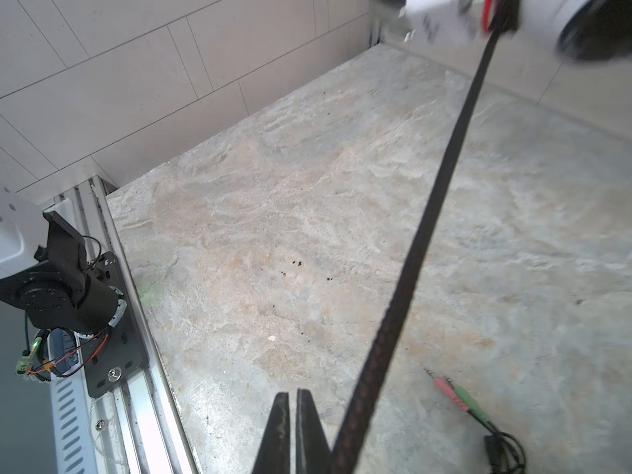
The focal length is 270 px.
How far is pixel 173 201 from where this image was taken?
0.460 metres

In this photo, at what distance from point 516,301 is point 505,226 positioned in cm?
10.2

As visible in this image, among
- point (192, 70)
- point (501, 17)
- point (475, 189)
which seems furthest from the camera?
point (192, 70)

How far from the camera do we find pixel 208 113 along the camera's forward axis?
1.928 feet

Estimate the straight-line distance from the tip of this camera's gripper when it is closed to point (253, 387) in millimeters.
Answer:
234

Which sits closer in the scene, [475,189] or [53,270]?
[53,270]

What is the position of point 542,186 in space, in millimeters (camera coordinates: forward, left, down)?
(419, -320, -66)

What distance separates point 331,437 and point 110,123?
60.6cm

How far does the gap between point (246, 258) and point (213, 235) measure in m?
0.075

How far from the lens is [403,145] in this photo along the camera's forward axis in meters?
0.490

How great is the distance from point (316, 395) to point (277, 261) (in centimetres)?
17.0

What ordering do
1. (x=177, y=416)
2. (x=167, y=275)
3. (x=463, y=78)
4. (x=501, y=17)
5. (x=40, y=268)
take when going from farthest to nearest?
(x=463, y=78) → (x=167, y=275) → (x=177, y=416) → (x=40, y=268) → (x=501, y=17)

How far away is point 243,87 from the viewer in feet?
1.988

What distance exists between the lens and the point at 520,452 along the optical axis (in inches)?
9.86

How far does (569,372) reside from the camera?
0.936 feet

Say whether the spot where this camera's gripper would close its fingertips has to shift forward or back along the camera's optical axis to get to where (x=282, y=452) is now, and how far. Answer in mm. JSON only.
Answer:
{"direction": "back", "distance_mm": 27}

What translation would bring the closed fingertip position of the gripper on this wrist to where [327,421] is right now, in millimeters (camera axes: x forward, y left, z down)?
(179, -20, 124)

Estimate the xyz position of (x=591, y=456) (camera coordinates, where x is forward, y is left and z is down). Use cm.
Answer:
(24.8, -24.3, 18.2)

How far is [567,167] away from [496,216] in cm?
14.2

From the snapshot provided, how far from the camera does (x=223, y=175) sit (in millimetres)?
487

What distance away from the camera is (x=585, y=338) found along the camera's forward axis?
302 mm

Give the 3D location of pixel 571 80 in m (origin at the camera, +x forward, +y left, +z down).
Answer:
(0.500, -0.416, -0.239)

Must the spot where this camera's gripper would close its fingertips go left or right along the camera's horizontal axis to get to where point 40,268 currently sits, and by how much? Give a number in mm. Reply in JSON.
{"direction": "left", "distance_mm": 242}

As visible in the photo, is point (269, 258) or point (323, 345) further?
point (269, 258)

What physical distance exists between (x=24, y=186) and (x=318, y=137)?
0.553 metres

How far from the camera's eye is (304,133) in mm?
532
